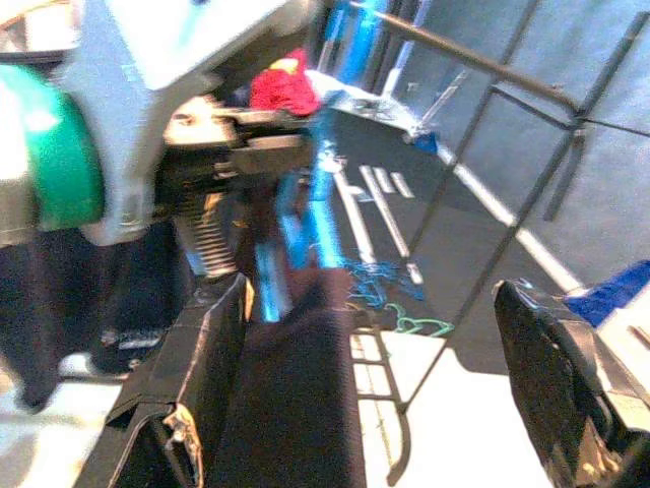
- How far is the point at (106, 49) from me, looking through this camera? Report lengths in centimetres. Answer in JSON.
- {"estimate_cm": 10.3}
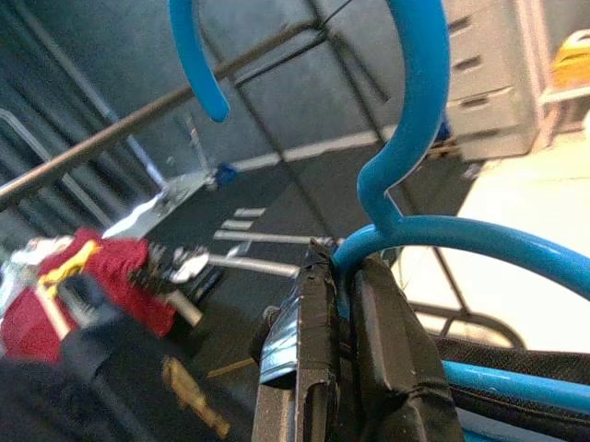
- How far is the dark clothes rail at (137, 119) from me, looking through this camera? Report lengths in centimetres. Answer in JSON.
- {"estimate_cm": 46.7}
